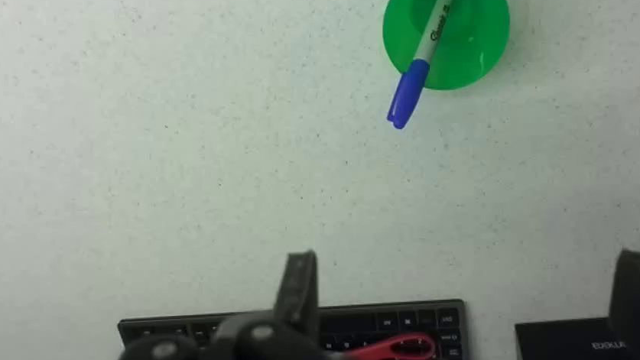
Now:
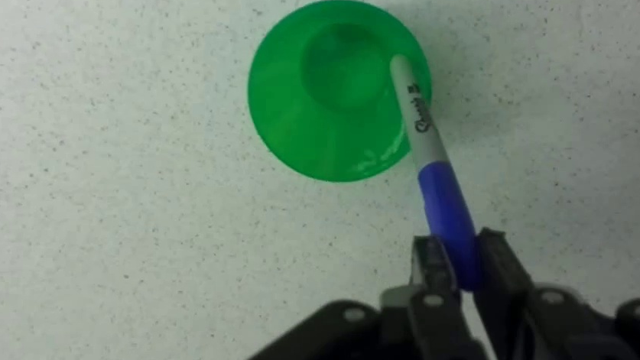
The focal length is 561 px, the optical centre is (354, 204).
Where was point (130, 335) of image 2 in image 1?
[160, 172]
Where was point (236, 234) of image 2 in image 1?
[251, 113]
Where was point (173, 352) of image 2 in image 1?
[188, 191]
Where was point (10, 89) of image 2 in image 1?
out of view
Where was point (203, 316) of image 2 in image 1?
[215, 169]
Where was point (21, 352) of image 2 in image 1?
[79, 167]
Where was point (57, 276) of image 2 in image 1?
[116, 116]
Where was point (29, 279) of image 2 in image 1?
[95, 113]
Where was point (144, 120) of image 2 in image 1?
[201, 14]
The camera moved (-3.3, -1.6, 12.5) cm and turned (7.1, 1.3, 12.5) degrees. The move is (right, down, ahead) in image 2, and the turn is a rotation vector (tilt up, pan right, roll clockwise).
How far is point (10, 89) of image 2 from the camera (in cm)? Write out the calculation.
Same point in image 1: out of view, so can't triangulate
Depth by eye ≈ 31.2 cm
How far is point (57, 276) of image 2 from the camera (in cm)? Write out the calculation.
Same point in image 1: (116, 116)
Lens distortion: small
Corrected for the turn = (116, 116) rotated by (-7.1, -1.3, -12.5) degrees = (96, 240)
Shift in x = 96 − 57 = 39 px
Pixels from centre = 96 − 354 = -258 px
Depth = (focal length × move right − pixels from centre × move ahead) / shift = (561 × (-3.3) − (-258) × 12.5) / 39 = (-1851.3 − (-3225)) / 39 = 1373.7 / 39 = 35.2 cm
